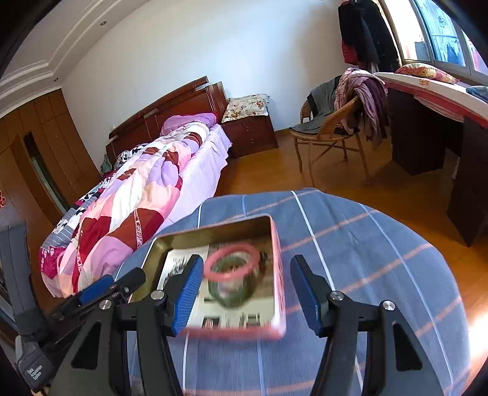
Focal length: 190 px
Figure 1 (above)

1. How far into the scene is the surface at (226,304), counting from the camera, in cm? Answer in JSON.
{"value_cm": 20.6}
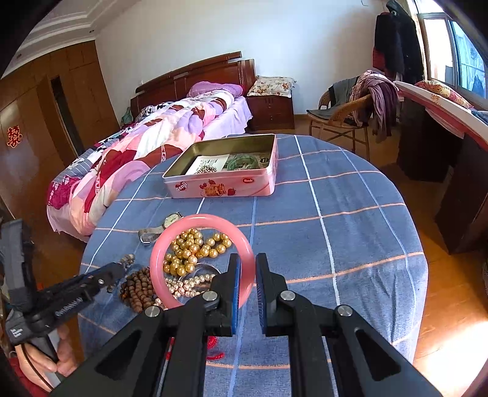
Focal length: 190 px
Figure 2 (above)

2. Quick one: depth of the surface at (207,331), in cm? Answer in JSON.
{"value_cm": 6.3}
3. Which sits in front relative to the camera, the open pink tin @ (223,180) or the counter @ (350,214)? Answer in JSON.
{"value": "counter"}
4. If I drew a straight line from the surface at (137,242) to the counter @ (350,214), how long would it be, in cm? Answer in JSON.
{"value_cm": 32.3}
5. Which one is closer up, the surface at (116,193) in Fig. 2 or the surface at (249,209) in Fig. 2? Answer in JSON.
{"value": "surface at (249,209) in Fig. 2"}
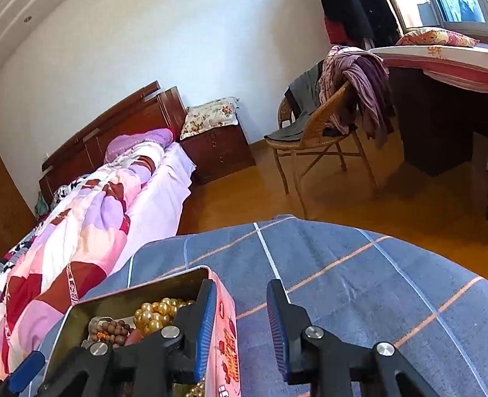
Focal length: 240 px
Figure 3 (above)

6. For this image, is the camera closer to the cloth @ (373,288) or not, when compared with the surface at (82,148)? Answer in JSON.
{"value": true}
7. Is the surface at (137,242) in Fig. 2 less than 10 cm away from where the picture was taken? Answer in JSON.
{"value": false}
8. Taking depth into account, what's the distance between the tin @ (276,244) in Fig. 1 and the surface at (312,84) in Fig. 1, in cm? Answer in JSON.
{"value_cm": 232.3}
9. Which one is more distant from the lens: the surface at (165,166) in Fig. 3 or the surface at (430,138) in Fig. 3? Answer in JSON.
{"value": "surface at (165,166) in Fig. 3"}
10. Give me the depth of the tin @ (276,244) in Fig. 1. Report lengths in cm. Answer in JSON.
{"value_cm": 20.8}
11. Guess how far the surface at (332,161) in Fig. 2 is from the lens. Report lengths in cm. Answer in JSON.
{"value_cm": 32.0}
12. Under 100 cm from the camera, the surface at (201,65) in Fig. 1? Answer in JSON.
{"value": false}
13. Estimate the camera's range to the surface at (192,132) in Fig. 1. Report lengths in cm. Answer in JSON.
{"value_cm": 143.8}
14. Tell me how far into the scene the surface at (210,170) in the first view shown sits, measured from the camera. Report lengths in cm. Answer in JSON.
{"value_cm": 135.1}
